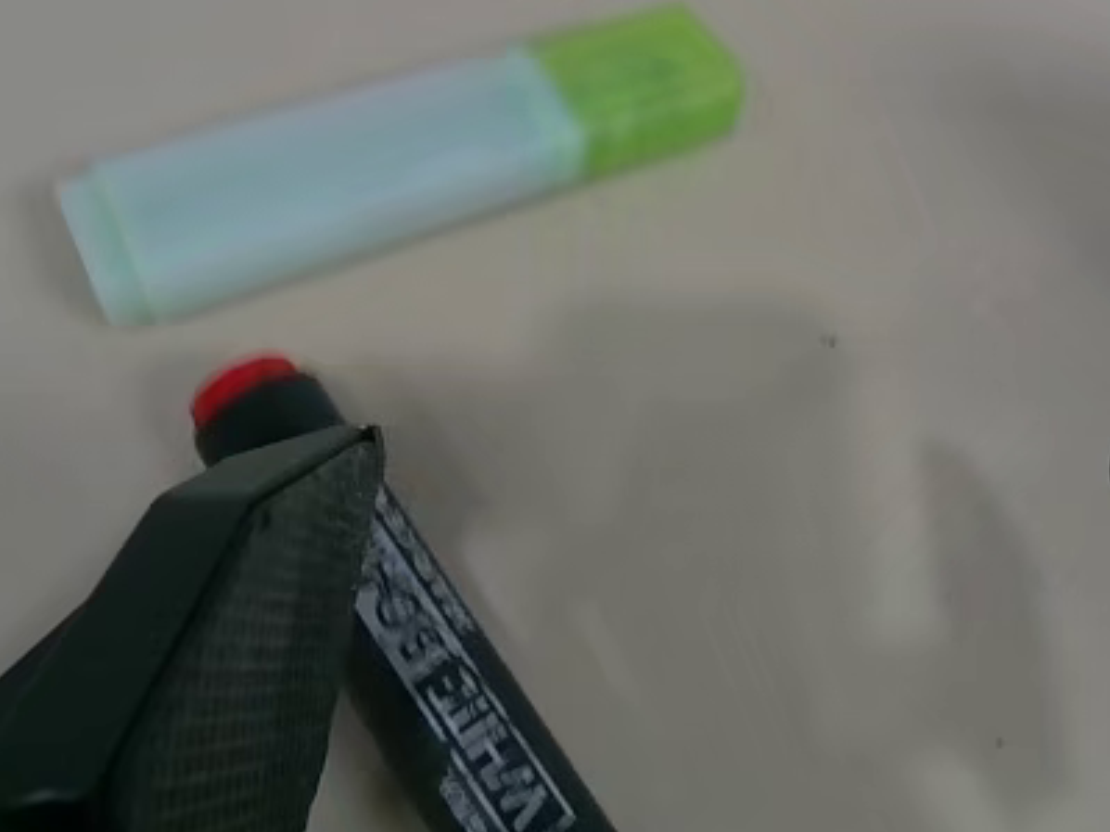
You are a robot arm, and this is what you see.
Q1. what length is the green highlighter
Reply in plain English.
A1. About 11.5 centimetres.

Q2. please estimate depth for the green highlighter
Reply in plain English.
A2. Roughly 16.6 centimetres from the viewpoint.

